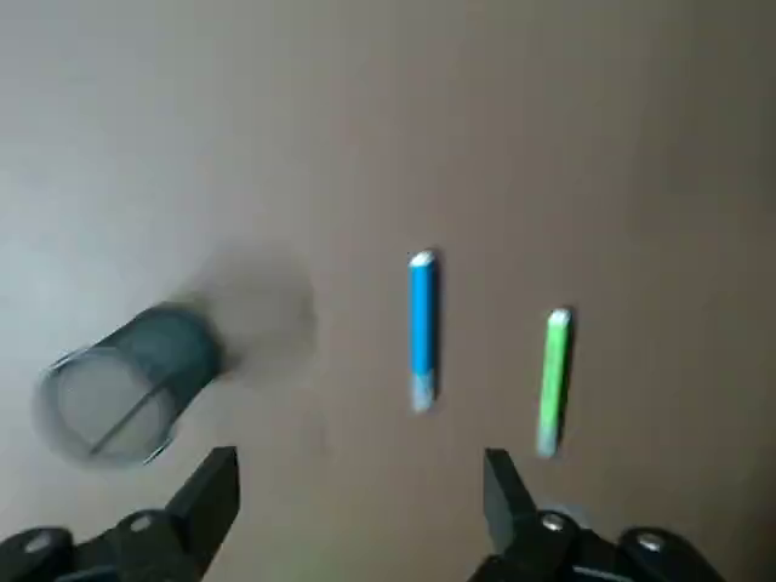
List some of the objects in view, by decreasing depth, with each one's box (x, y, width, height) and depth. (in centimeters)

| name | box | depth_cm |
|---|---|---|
| green marker | [537, 308, 35, 150] | 36.5 |
| blue marker | [409, 250, 27, 162] | 35.2 |

